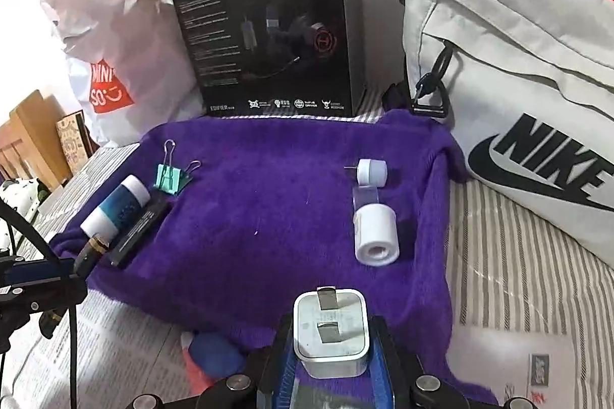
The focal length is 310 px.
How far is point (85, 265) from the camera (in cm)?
14.9
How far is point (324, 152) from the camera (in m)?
0.281
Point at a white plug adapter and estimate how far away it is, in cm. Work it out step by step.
Location: (331, 324)
Opposite edges: (294, 333), (369, 331)
Size in pixels = √((369 - 294)² + (333 - 331)²) = 75 px
Physical size ≈ 2.6 cm
Depth = focal length × physical size / size in pixels = 310 × 2.6 / 75 = 10.7 cm
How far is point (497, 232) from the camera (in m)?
0.223
